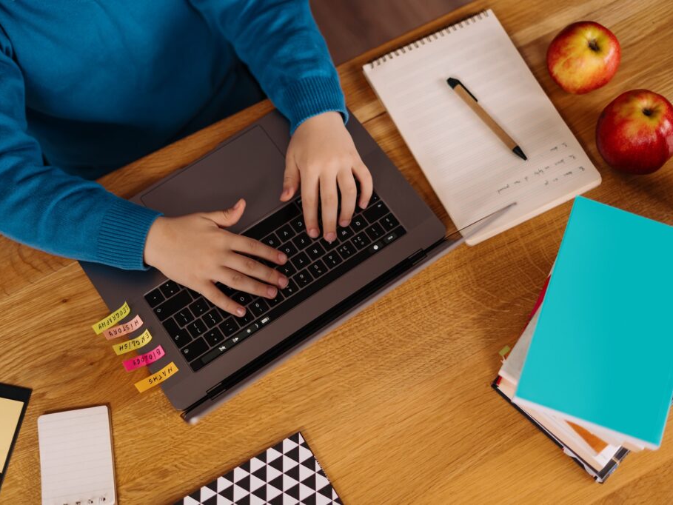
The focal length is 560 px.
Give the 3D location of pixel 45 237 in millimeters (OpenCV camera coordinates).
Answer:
(-377, -20, 729)

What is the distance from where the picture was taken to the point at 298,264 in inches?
28.7

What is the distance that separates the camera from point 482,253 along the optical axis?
29.3 inches

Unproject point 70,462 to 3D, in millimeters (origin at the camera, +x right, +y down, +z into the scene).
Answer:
(-328, 259, 695)

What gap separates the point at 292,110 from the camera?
79cm

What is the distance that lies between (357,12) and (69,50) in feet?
3.45

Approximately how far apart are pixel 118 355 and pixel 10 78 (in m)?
0.41

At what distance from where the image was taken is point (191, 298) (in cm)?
73

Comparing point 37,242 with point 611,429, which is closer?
point 611,429

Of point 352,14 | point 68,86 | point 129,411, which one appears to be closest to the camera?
point 129,411

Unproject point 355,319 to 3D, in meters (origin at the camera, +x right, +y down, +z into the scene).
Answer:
(0.03, 0.09, 0.73)

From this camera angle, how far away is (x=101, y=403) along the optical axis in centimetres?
72

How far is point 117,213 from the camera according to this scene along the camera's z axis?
738 mm

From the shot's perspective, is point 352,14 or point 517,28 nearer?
point 517,28

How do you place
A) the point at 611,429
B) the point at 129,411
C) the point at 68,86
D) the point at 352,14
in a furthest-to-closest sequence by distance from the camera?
the point at 352,14
the point at 68,86
the point at 129,411
the point at 611,429

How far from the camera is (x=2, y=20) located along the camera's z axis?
0.77 m

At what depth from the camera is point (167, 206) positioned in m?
0.78

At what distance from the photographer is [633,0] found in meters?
0.83

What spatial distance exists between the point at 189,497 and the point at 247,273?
278 mm

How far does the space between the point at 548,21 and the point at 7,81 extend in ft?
2.55

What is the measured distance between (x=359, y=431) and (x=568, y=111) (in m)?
0.53

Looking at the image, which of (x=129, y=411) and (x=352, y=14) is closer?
(x=129, y=411)

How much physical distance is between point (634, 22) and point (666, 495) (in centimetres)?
65
